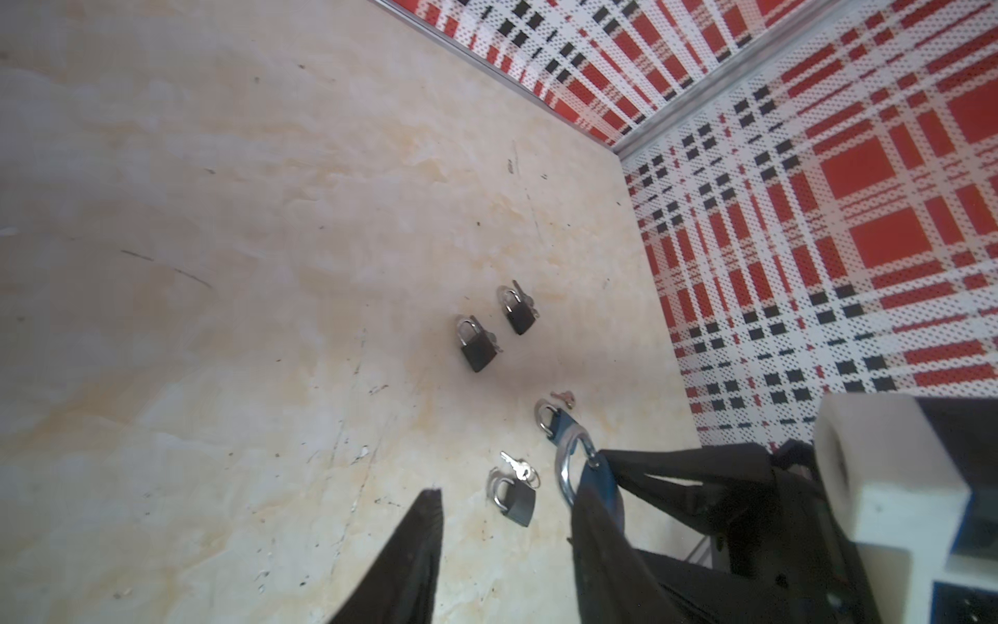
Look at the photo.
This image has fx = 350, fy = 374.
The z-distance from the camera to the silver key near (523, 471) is 36.2 centimeters.
